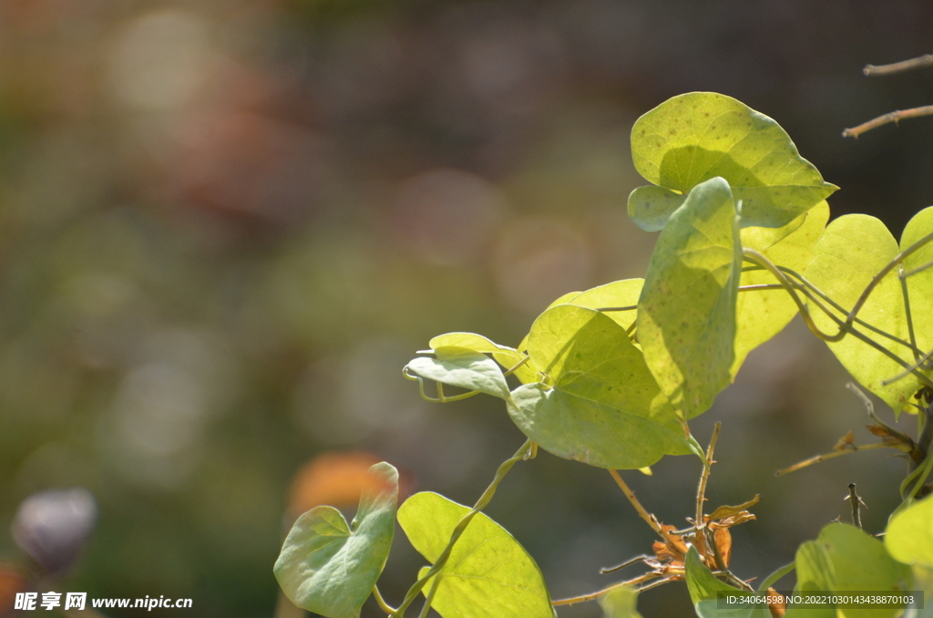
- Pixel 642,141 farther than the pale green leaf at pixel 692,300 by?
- Behind the pale green leaf at pixel 692,300, at a greater camera distance, sits pixel 642,141, by 3.9 cm.
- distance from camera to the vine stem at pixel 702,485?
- Looking through the camera, the vine stem at pixel 702,485 is about 21.6 cm away.
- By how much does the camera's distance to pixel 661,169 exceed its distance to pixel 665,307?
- The difference in camera distance, pixel 661,169 minus pixel 665,307, is 4.1 cm.
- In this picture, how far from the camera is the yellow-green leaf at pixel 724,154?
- The range from the camera to the yellow-green leaf at pixel 724,154 is 21.0 cm.
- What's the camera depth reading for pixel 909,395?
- In this image, the depth of pixel 909,395 is roughly 21.3 cm.
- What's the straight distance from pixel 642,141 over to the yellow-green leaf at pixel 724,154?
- The straight-line distance between pixel 642,141 and the yellow-green leaf at pixel 724,154 is 2.0 cm.
